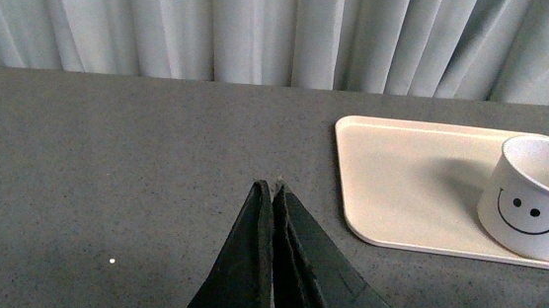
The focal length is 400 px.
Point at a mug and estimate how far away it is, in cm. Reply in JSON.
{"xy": [512, 207], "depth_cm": 36.5}
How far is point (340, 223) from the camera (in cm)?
41.1
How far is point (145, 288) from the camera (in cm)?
34.3
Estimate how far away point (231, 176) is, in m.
0.476
